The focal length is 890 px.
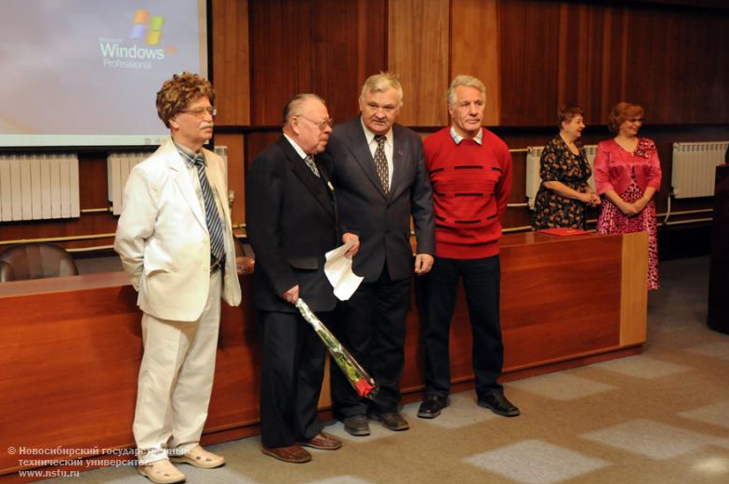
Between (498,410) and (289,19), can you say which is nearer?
(498,410)

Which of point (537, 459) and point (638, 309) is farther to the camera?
point (638, 309)

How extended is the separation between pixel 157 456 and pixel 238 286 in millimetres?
700

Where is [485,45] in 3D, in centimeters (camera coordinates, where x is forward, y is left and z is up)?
(763, -104, 168)

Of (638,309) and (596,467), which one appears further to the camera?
(638,309)

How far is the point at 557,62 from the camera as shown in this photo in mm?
8189

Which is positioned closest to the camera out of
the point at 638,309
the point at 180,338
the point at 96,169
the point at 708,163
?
the point at 180,338

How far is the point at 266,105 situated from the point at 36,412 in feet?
14.5

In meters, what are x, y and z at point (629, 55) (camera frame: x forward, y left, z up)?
(8.63, -2.56, 1.81)

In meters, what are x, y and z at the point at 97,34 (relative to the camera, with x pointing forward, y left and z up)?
(6.68, 2.00, 1.55)

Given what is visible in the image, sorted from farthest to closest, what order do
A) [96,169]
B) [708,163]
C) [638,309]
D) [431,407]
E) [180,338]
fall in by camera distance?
[708,163], [96,169], [638,309], [431,407], [180,338]

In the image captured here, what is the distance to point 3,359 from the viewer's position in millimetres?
3178

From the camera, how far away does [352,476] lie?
3.39 metres

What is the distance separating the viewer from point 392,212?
3.84 meters

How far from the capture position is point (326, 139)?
3562 millimetres

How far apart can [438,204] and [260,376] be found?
113 centimetres

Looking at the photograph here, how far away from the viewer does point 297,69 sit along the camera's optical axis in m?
7.19

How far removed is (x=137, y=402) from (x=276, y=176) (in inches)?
39.5

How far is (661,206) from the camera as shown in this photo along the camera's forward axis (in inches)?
363

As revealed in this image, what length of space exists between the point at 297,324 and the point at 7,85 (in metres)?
4.00

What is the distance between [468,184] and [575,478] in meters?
1.38

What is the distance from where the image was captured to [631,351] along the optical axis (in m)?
5.25

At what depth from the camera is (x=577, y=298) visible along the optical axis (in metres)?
4.94
